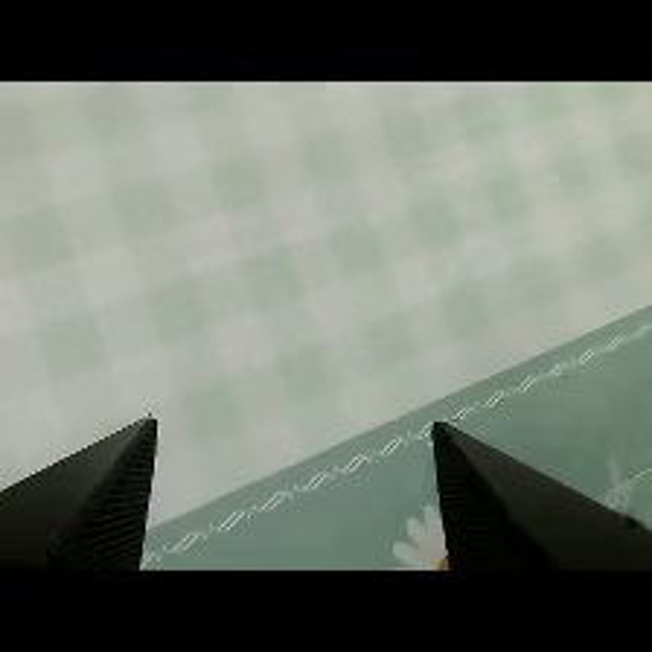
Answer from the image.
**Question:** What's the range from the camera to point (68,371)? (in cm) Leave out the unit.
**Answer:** 49.8

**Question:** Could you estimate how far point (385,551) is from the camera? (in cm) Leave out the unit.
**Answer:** 54.7

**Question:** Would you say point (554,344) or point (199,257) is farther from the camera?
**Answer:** point (554,344)

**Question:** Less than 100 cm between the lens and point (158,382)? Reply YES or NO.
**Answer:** YES

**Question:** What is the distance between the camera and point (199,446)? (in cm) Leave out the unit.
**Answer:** 51.8

